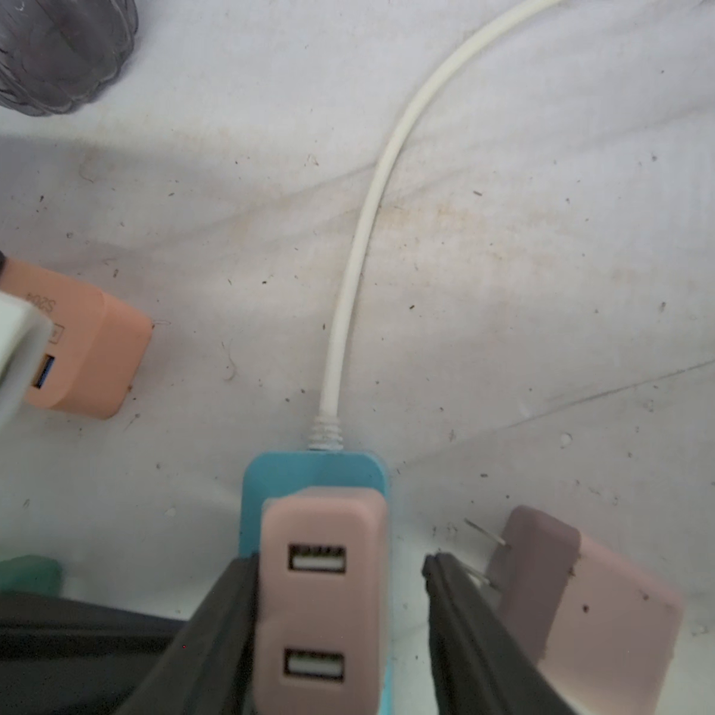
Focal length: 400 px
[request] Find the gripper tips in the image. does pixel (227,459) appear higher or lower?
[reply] higher
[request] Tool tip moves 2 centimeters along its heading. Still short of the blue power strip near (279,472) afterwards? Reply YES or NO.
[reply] YES
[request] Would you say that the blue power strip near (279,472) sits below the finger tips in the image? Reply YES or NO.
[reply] NO
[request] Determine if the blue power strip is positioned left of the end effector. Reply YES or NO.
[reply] YES
